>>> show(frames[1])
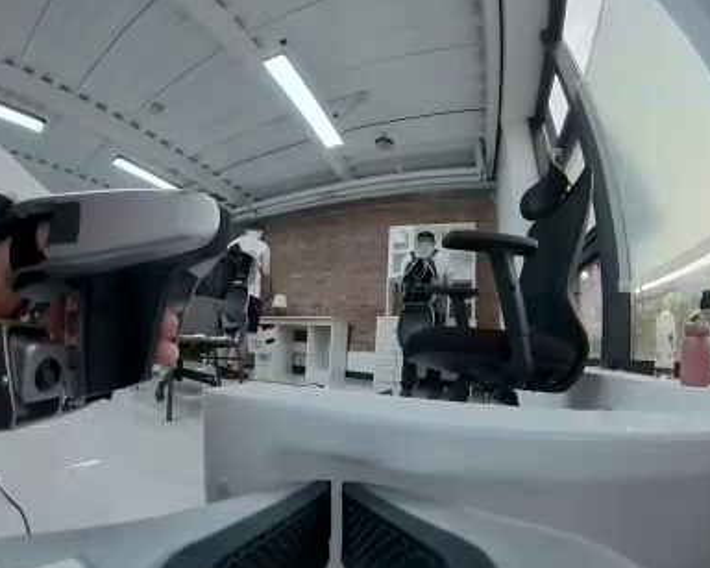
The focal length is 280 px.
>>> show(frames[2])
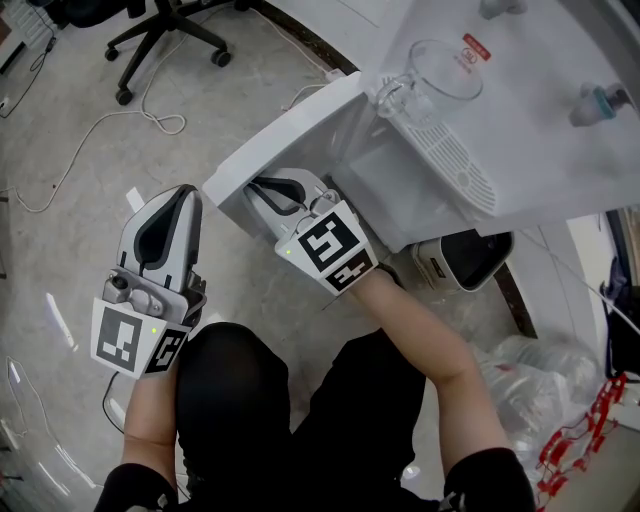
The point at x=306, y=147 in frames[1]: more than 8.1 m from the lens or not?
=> nope
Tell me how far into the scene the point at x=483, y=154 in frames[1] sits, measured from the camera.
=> From the lens, the point at x=483, y=154 in frames[1] is about 3.17 m away.
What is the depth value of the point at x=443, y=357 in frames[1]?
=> The picture puts the point at x=443, y=357 in frames[1] at a depth of 0.72 m.
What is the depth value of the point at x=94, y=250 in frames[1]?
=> From where the picture was taken, the point at x=94, y=250 in frames[1] is about 0.09 m away.
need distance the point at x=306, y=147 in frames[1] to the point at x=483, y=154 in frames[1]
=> The point at x=306, y=147 in frames[1] and the point at x=483, y=154 in frames[1] sit about 2.13 m from each other.
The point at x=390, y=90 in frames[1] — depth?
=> The camera sees the point at x=390, y=90 in frames[1] at a depth of 2.56 m.
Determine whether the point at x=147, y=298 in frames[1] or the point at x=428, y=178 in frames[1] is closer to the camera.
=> The nearer to the camera, of the point at x=147, y=298 in frames[1] and the point at x=428, y=178 in frames[1], is the point at x=147, y=298 in frames[1].
